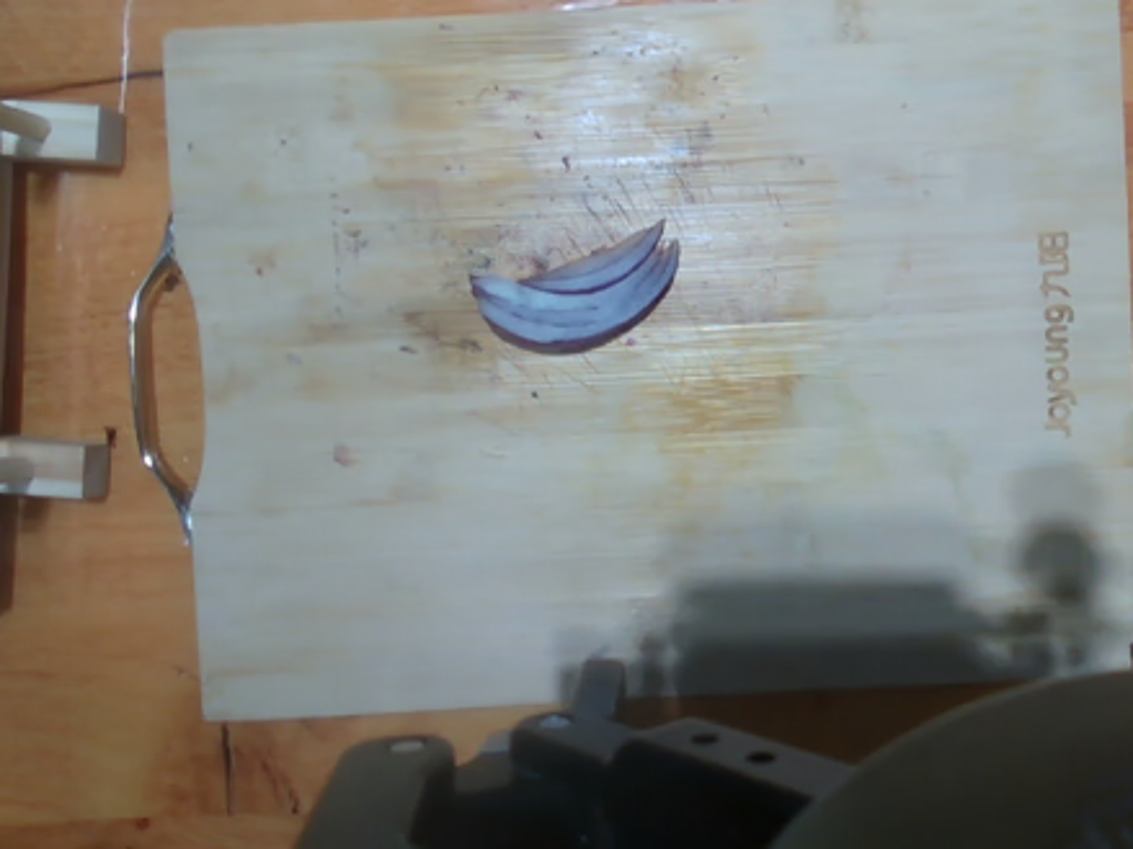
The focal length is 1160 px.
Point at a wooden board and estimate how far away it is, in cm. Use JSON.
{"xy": [770, 499], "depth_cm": 40.8}
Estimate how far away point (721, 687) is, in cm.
41.3
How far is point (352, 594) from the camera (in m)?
0.412
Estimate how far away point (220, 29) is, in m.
0.409
